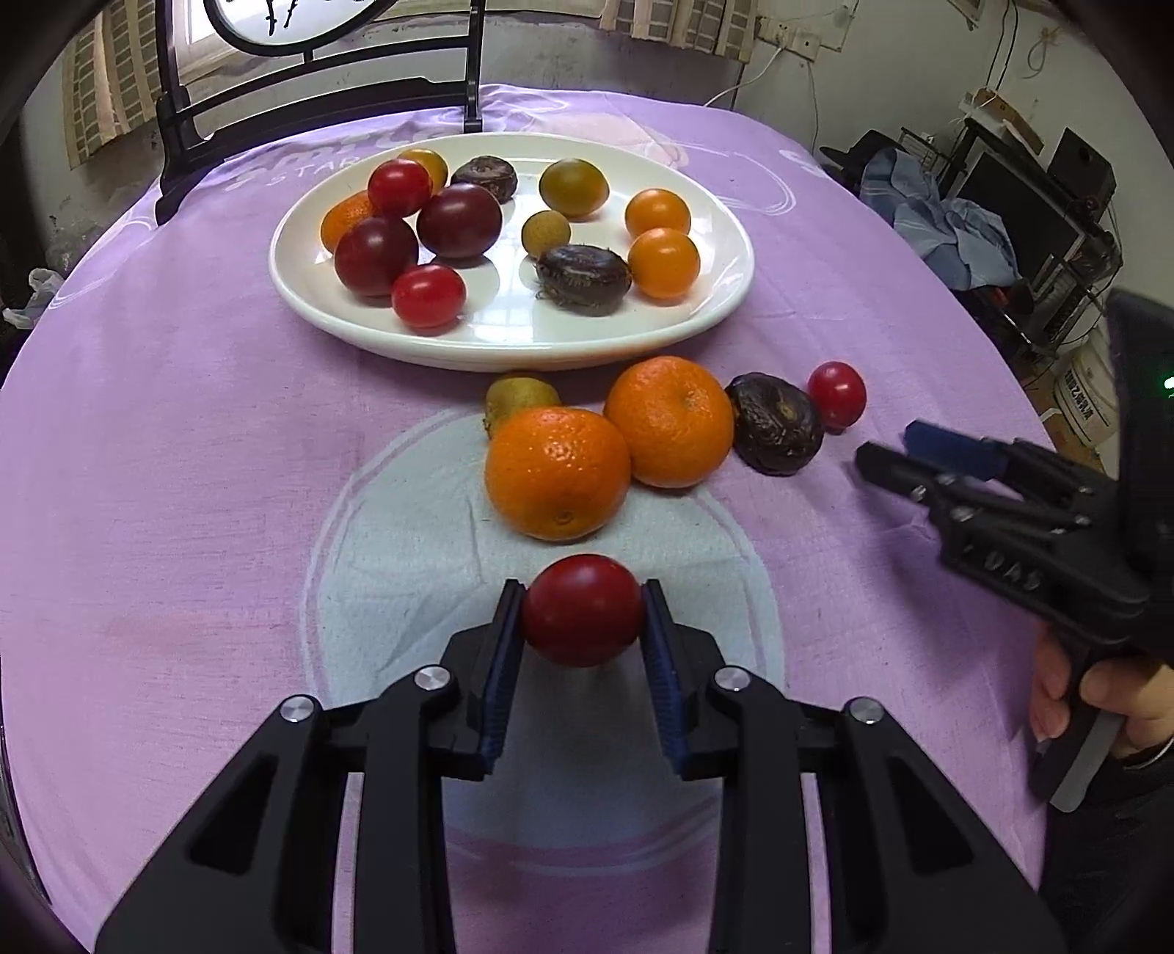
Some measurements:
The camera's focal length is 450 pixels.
I need the width of the small red tomato at (585, 607). Roughly is fine.
=> 3 cm
Work out how far the small red tomato at (585, 607) is from the camera's viewpoint. Roughly is fine.
=> 10 cm
